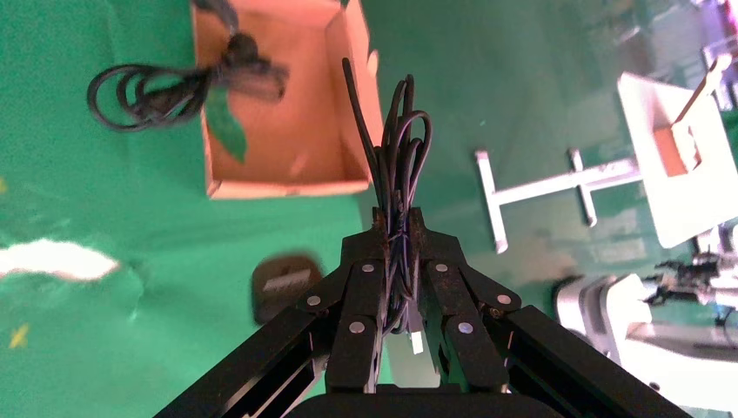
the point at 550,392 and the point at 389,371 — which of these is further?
the point at 389,371

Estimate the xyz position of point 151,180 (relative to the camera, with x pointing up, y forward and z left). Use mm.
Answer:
(33, 378, 220)

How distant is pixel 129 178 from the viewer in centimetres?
36.7

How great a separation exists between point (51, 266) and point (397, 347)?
1.234ft

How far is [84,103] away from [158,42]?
0.103m

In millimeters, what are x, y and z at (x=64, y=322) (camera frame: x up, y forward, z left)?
(-93, 320, 261)

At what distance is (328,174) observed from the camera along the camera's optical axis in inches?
19.40

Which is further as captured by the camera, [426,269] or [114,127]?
[114,127]

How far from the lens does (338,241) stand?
0.480 metres

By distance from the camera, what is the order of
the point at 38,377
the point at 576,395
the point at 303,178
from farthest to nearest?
1. the point at 303,178
2. the point at 38,377
3. the point at 576,395

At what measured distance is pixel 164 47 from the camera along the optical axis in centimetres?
40.9

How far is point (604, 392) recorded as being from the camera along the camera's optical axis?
0.071 m

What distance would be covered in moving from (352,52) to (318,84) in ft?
0.204

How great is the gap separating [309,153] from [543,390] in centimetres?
42.8

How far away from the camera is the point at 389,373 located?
482 mm

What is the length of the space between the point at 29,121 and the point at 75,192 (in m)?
0.071

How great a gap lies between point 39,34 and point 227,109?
172mm

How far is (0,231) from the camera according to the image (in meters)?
0.309

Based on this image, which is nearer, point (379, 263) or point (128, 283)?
point (379, 263)

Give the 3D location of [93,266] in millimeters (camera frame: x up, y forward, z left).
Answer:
(-47, 339, 250)

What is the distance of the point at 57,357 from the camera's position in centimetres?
31.4

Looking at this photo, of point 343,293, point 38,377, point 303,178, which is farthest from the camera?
point 303,178

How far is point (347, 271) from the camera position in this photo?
0.374 feet
